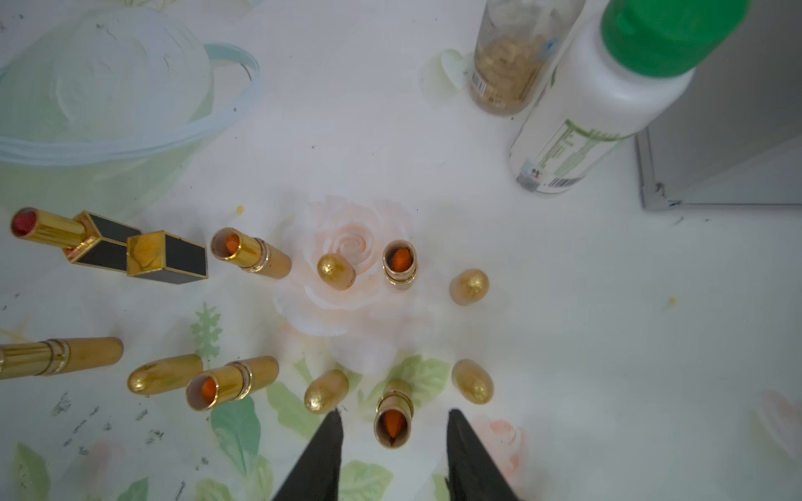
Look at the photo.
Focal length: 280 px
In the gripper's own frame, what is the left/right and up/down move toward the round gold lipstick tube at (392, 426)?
left by 0.1 cm, down by 3.1 cm
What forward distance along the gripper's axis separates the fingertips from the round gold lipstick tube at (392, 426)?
2.0 cm
